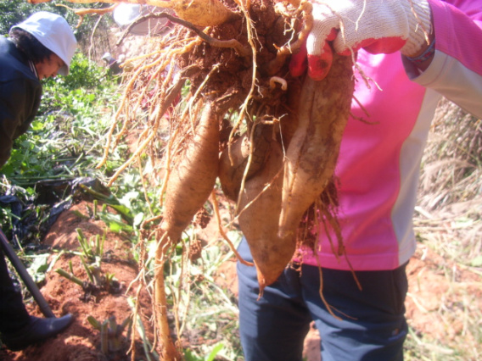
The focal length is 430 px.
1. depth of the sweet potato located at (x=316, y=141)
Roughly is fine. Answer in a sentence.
In this image, the depth of the sweet potato located at (x=316, y=141) is roughly 0.50 m.
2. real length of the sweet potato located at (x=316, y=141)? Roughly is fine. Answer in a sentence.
The true length of the sweet potato located at (x=316, y=141), not its pixel size, is 0.22 m.
